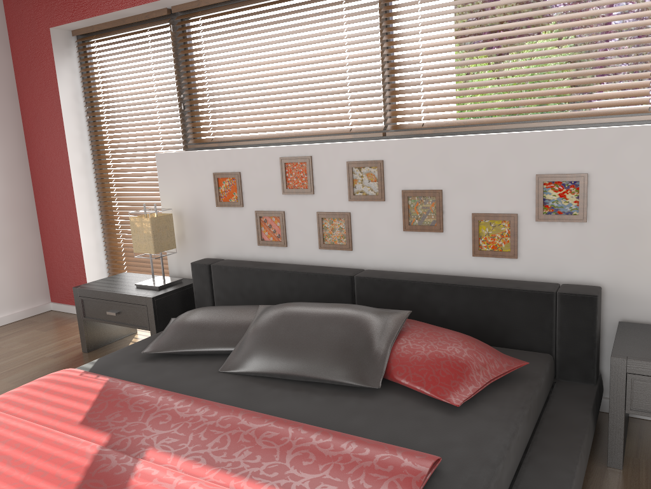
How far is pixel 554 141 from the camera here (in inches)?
91.8

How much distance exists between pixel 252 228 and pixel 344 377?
1.39 metres

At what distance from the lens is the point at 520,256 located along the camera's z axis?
98.1 inches

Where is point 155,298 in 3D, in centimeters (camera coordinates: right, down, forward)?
(-95, 30, 315)

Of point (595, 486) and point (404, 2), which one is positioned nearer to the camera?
point (595, 486)

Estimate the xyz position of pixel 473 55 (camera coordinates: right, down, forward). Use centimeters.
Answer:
(71, -90, 269)

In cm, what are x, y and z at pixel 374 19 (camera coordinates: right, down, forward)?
(25, -116, 290)

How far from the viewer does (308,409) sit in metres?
1.96

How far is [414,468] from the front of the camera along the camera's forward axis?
150 centimetres

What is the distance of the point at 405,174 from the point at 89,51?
2765 millimetres

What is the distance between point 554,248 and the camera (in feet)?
7.92

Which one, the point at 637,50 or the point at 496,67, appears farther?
the point at 496,67

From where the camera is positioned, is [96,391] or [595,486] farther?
[96,391]

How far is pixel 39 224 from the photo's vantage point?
4459 mm

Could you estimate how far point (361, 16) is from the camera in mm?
3012

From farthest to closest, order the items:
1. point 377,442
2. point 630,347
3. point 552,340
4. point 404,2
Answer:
point 404,2
point 552,340
point 630,347
point 377,442

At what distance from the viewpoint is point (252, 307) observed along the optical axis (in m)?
2.69

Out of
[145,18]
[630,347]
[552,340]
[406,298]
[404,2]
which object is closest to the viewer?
[630,347]

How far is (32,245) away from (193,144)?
5.62 feet

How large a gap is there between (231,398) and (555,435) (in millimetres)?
1146

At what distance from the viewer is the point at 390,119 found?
2987 mm

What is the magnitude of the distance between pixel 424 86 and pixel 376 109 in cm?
27

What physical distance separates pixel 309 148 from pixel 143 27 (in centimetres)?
165
